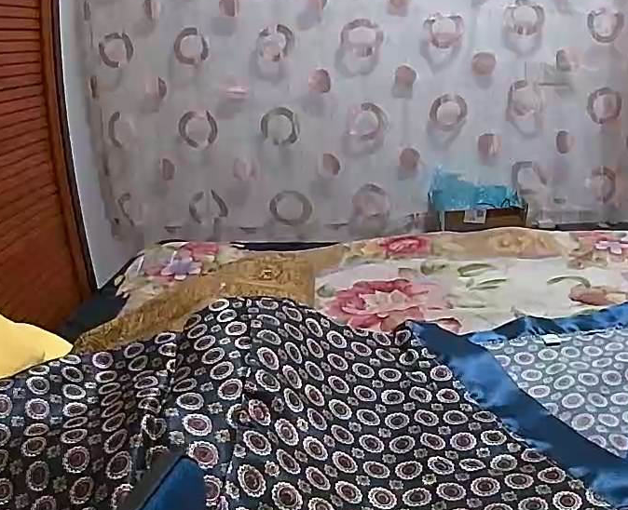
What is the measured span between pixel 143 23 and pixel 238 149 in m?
0.627

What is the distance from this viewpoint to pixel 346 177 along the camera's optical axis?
2123 mm

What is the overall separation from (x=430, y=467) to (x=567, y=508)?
82 millimetres

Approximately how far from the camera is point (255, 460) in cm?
26.9

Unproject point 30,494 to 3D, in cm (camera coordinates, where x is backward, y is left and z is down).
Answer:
(-24.2, 14.5, 11.0)

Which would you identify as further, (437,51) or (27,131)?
(437,51)

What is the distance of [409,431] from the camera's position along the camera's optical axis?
33.3 cm

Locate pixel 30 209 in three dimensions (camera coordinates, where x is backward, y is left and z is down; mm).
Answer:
(-1112, 604, -103)

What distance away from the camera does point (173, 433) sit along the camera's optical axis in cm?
26.2

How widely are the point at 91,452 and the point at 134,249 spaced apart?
2123mm

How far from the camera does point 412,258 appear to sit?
54.63 inches

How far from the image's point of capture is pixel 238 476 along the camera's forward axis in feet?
0.840

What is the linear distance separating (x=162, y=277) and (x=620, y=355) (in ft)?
3.708

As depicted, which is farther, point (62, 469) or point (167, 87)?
point (167, 87)

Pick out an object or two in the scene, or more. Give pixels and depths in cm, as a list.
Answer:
- floral quilt (458, 288): 120.2 cm
- shiny blue V-neck collar (607, 409): 33.1 cm

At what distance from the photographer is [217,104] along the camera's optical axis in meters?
2.084

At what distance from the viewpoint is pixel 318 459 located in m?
0.294
